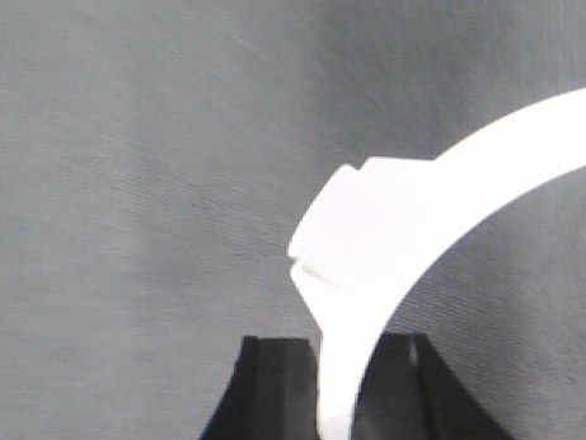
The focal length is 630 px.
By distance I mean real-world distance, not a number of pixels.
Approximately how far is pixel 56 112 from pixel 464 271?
0.165 metres

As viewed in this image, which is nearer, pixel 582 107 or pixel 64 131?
pixel 582 107

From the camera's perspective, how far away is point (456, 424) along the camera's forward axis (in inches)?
3.29

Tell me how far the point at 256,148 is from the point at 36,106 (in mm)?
89

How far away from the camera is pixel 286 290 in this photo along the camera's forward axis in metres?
0.232

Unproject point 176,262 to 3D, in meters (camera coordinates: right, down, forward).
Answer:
(-0.044, 0.016, 0.241)

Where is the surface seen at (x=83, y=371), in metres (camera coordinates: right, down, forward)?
(-0.081, 0.059, 0.252)

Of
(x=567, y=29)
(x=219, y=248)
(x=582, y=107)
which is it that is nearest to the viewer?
(x=582, y=107)

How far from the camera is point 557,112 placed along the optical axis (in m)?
0.095

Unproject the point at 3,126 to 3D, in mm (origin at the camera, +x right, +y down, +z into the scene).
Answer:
(-112, -36, 254)

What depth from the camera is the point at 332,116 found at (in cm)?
22.6

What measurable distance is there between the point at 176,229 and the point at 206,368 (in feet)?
0.175

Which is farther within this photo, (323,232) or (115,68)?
(115,68)

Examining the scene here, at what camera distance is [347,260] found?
9.9cm

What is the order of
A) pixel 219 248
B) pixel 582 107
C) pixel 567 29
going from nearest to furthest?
pixel 582 107, pixel 567 29, pixel 219 248

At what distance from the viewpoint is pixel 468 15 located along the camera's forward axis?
0.700ft

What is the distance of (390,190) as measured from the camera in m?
0.100

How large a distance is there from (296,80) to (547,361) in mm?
134

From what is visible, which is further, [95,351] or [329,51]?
[95,351]

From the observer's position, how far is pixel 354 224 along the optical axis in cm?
10.0

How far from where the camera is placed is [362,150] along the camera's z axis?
22.4cm

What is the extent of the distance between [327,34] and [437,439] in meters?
0.171

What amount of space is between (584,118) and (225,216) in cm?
15.9
